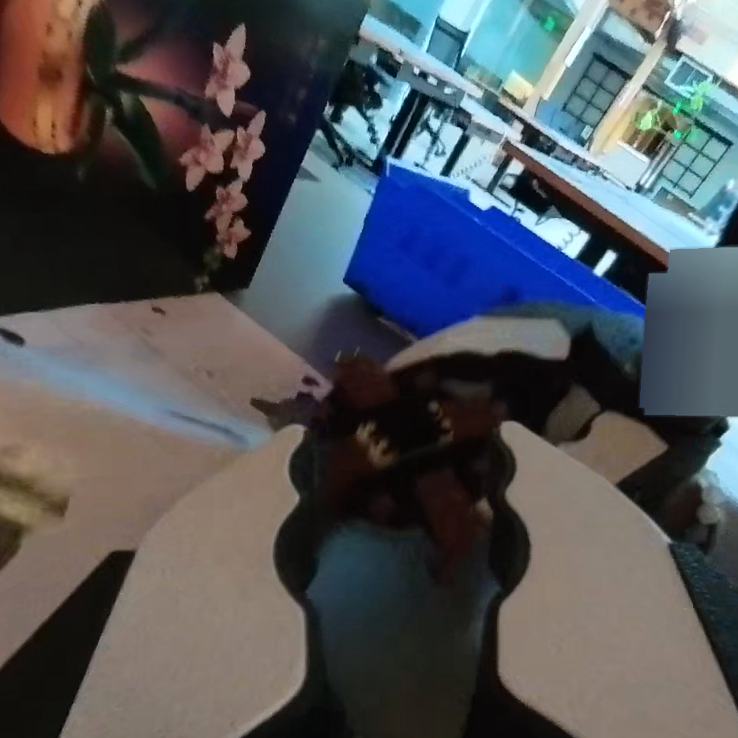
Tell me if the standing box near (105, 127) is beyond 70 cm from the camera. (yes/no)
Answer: no
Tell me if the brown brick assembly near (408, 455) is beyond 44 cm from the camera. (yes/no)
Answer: no
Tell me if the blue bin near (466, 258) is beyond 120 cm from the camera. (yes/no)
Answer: no
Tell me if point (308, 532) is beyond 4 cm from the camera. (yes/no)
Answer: yes
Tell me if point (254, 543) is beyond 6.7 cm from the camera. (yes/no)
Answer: yes
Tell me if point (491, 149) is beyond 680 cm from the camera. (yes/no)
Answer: no
